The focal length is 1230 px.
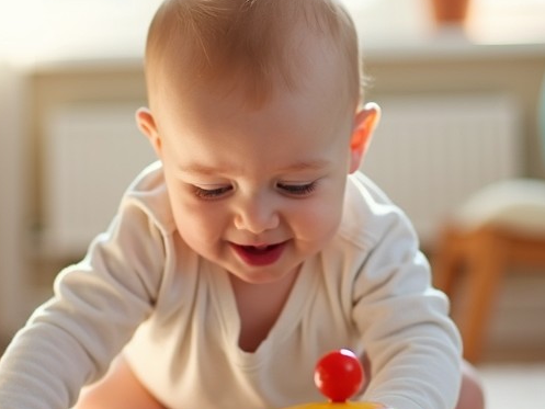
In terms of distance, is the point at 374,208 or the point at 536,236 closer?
the point at 374,208

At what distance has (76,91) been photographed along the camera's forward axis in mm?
3463

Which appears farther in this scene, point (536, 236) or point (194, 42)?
point (536, 236)

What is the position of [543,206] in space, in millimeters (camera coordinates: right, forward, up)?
(586, 2679, -5)

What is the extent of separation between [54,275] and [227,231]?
95.3 inches

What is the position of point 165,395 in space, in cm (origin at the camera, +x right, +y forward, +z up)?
(-12, 131, -20)

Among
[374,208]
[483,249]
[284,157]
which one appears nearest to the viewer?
[284,157]

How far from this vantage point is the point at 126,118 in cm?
336

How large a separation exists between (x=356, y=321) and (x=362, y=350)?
0.04m

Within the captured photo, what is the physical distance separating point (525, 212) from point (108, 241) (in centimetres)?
161

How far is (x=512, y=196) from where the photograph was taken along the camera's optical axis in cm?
271

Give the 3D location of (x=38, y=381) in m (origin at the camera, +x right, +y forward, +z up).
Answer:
(-0.21, 1.10, -0.16)

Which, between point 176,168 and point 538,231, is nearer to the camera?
point 176,168

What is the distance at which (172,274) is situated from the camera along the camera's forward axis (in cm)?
121

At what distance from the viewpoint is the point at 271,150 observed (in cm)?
105

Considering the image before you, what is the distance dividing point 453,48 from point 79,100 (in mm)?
1054

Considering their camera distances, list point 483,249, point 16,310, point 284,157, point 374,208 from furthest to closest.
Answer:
point 16,310, point 483,249, point 374,208, point 284,157

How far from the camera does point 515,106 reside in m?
3.43

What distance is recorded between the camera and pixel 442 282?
2972 millimetres

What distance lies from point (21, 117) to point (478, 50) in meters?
1.26

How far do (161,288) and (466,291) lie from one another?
227cm

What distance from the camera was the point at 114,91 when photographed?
3.46m

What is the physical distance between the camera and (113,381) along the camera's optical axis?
4.40 ft
